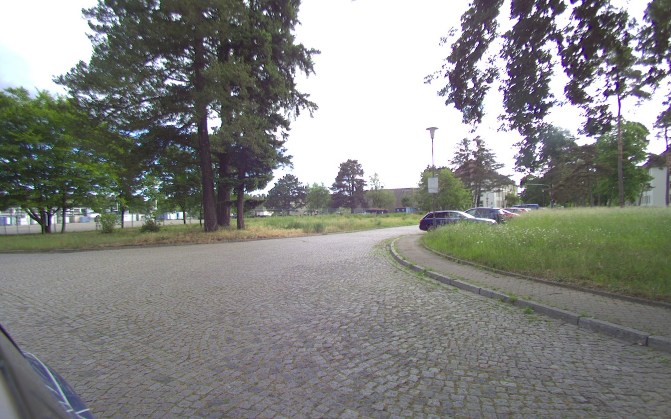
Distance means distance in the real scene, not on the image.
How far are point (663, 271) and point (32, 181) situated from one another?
40459 mm

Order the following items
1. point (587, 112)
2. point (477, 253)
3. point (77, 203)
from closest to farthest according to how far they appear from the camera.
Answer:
1. point (587, 112)
2. point (477, 253)
3. point (77, 203)

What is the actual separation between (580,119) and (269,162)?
17.6 metres

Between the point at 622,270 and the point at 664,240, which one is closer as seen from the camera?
the point at 622,270

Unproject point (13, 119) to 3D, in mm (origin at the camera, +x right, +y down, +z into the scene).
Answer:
(-22980, -6222, 25259)

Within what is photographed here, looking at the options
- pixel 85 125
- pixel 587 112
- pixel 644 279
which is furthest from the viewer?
pixel 85 125

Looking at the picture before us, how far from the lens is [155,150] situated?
67.5 ft

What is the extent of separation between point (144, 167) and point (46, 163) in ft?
35.9

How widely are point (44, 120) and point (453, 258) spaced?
3017cm

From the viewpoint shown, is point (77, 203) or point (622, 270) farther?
point (77, 203)

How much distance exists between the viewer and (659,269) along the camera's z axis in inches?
264

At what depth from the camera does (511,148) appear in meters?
6.91

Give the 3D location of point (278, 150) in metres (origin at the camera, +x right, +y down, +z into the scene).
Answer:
(-3.37, -3.64, 22.48)

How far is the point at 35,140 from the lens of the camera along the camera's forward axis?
81.6ft

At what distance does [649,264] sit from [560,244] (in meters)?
3.25

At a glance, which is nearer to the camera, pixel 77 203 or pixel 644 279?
pixel 644 279

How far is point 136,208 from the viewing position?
1558 inches

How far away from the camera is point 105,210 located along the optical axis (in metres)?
32.7

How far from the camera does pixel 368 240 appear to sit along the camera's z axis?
20128mm

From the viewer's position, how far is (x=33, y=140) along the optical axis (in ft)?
89.0

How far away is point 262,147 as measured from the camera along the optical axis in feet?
65.2

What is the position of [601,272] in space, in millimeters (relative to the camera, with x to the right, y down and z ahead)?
(5403, 1236, 6946)

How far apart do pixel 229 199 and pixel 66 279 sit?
53.9ft
